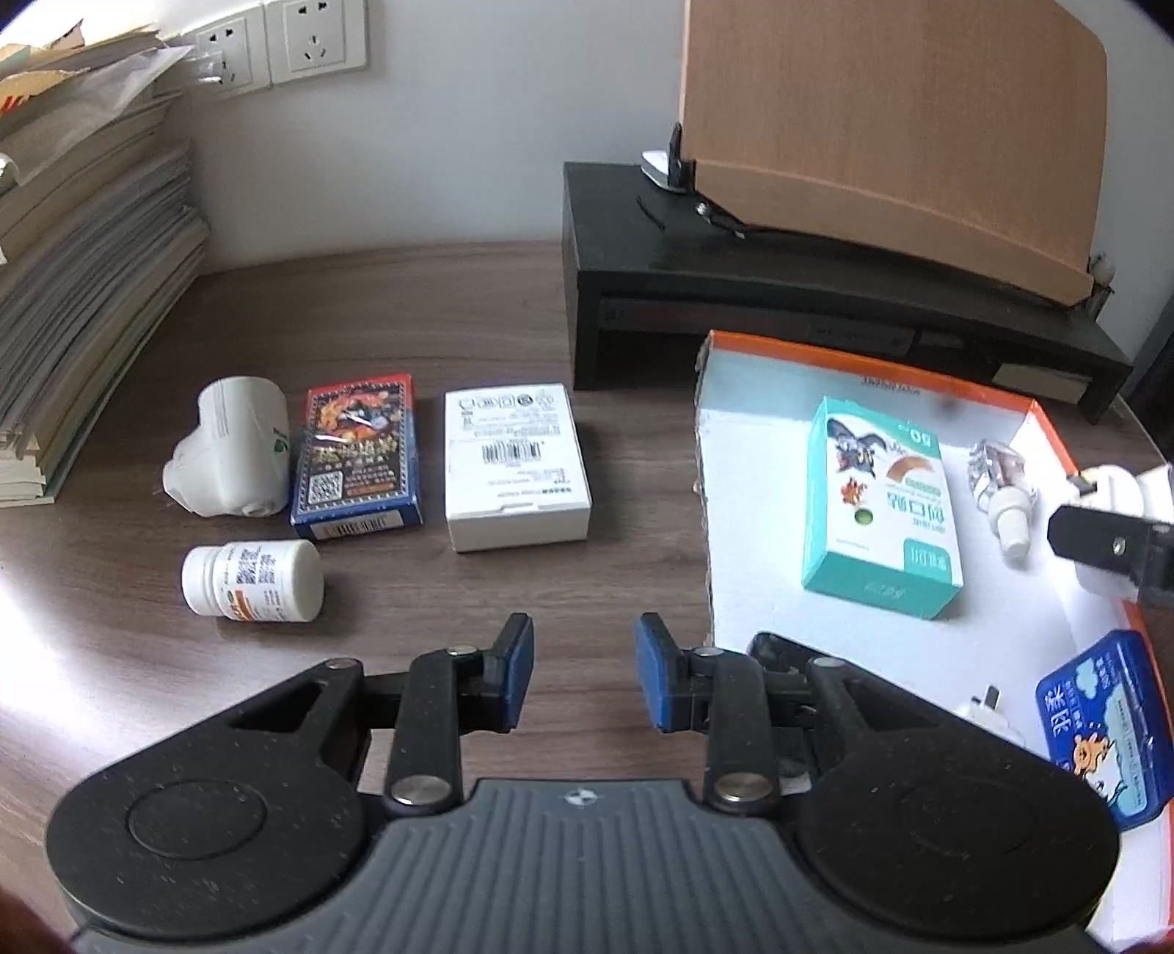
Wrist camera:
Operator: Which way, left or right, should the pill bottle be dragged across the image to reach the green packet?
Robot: right
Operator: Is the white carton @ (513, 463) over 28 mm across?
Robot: yes
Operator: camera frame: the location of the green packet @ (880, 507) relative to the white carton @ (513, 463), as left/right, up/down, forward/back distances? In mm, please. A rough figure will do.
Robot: right: 158 mm / down: 19 mm / back: 16 mm
